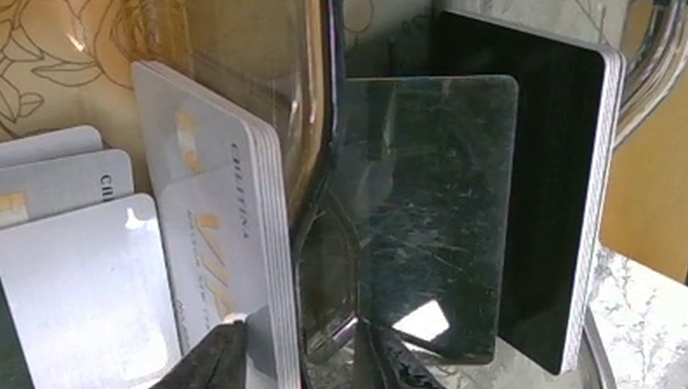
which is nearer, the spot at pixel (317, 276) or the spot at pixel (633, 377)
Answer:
That would be the spot at pixel (317, 276).
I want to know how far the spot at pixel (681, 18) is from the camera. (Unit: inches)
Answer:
Around 5.8 in.
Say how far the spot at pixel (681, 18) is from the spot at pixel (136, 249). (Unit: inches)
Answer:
They're about 4.9 in apart.
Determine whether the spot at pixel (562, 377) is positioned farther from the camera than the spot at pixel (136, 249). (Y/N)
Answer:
Y
